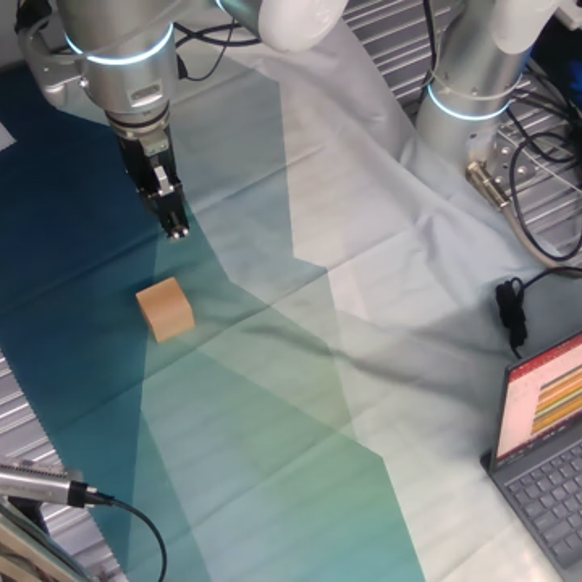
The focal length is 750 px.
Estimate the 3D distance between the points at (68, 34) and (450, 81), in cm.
56.7
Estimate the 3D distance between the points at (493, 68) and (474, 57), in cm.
3.2
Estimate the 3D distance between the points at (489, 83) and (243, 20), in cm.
49.1
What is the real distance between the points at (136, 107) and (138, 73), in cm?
4.4
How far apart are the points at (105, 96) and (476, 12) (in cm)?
49.2
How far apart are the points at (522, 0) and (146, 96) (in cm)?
47.0
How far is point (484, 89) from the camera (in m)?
1.028
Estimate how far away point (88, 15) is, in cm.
63.3
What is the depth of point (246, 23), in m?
0.647
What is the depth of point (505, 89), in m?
1.044
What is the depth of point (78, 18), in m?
0.640
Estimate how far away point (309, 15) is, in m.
0.629
